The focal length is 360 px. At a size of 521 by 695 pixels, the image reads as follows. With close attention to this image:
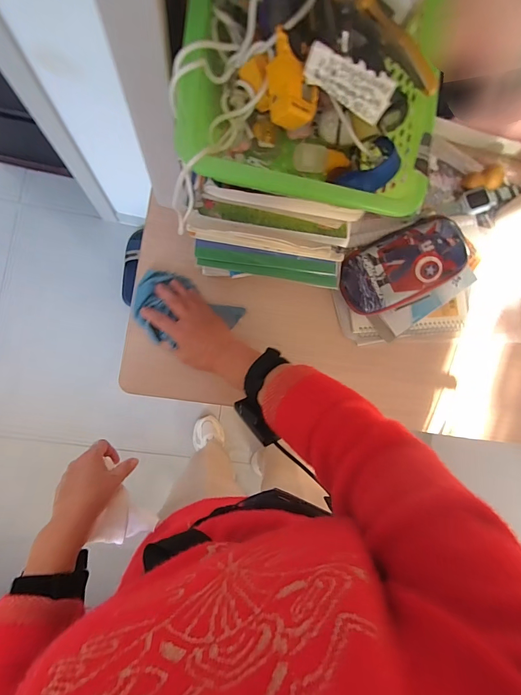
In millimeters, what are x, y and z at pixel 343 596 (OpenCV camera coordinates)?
(42, 126, 181)

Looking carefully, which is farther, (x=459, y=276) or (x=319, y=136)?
(x=459, y=276)

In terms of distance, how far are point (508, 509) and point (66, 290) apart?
1597 mm

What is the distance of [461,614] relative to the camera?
0.168 m

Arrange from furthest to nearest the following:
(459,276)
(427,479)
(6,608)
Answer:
(459,276) > (6,608) > (427,479)

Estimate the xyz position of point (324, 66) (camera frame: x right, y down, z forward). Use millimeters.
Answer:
(51, -225, 285)

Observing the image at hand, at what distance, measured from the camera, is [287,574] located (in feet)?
0.695

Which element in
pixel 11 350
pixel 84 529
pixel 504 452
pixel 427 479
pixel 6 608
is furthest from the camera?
pixel 11 350

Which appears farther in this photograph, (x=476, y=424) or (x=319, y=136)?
(x=476, y=424)

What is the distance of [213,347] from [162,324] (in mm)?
92

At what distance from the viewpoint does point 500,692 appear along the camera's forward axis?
13.4 centimetres

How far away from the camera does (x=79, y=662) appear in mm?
200

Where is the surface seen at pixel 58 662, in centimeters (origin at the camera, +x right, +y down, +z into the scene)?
(-11.6, 18.1, 20.4)

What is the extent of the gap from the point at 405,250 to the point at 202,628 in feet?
1.787

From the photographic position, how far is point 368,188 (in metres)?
0.327

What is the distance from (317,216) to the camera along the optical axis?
1.376 feet

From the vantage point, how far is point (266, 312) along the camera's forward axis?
0.573 meters

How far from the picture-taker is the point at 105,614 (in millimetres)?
230

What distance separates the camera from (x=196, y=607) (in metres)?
0.217

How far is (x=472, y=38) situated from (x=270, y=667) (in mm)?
762

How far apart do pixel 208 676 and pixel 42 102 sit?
0.977m

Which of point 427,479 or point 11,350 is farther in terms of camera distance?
point 11,350

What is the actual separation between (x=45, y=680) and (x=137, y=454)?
1.224 metres
